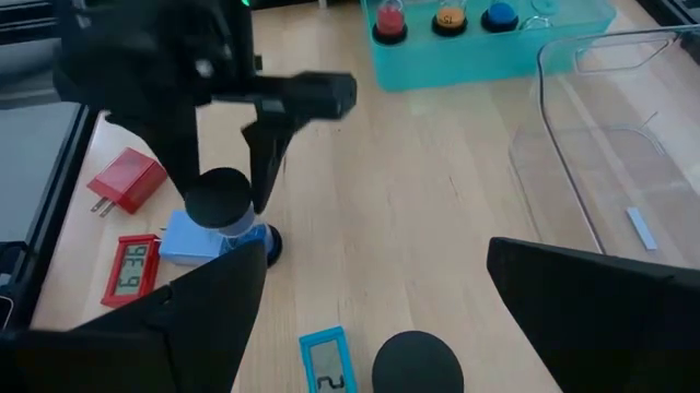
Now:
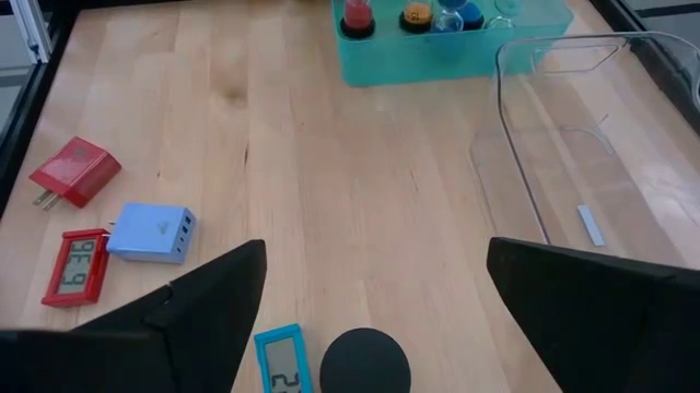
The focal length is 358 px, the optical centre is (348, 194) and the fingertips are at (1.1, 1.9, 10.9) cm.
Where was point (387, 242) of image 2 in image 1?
[427, 245]
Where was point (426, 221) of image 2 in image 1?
[465, 223]
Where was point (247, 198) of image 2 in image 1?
[288, 205]
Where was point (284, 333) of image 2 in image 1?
[328, 335]
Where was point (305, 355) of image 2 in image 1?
[349, 357]
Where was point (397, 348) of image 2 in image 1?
[448, 351]
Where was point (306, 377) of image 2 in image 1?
[351, 379]
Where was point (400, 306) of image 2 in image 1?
[442, 307]
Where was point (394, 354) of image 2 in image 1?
[445, 357]
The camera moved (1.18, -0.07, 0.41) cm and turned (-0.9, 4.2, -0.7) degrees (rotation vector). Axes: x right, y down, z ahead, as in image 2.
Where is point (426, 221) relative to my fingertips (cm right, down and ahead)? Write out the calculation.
Match in image 1: (465, 223)
Lens distortion: small, but there's too little parallax to triangulate reliably
Depth by eye: about 33.1 cm
Right of the camera = (x - centre x) * depth / focal length = (426 - 348) * 33.1 / 358 = 7.2 cm
Down from the camera = (y - centre y) * depth / focal length = (221 - 194) * 33.1 / 358 = 2.5 cm
From the fingertips = (right, down, depth) - fingertips = (7.2, 2.5, 33.1) - (1.1, 1.9, 10.9) = (6.1, 0.6, 22.2) cm
Is that point where the fingertips would close? no
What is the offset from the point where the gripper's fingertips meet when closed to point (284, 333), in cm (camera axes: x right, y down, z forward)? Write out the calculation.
Match in image 1: (328, 335)
Lens distortion: small
With the camera's turn undone = (328, 335) rotated by (0.9, -4.2, 0.7) degrees = (300, 329)
Parallax in x = 300 - 284 = 16 px
Pixels from centre = 300 - 348 = -48 px
Depth = (focal length * move right - pixels from centre * move ahead) / parallax = (358 * 1.18 - (-48) * 0.41) / 16 = (422.44 - (-19.68)) / 16 = 442.12 / 16 = 27.6 cm
Right of the camera = (x - centre x) * depth / focal length = (284 - 348) * 27.6 / 358 = -4.9 cm
Down from the camera = (y - centre y) * depth / focal length = (333 - 194) * 27.6 / 358 = 10.7 cm
From the fingertips = (right, down, depth) - fingertips = (-4.9, 10.7, 27.6) - (1.1, 1.9, 10.9) = (-6.0, 8.8, 16.7) cm
Is that point where the fingertips would close? no
